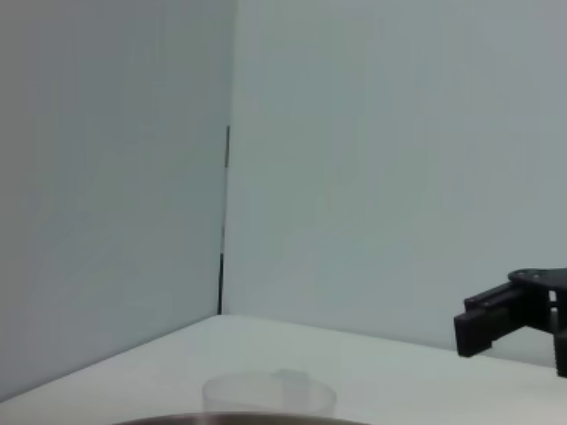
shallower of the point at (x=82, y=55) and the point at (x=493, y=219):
The point at (x=82, y=55)
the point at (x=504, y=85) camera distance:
82.4 cm
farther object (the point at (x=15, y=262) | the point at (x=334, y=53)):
The point at (x=334, y=53)
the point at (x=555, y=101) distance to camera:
81.0 cm
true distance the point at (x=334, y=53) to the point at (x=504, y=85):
16.0 cm
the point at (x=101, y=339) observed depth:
75.9 cm
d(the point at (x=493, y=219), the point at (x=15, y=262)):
42.6 cm
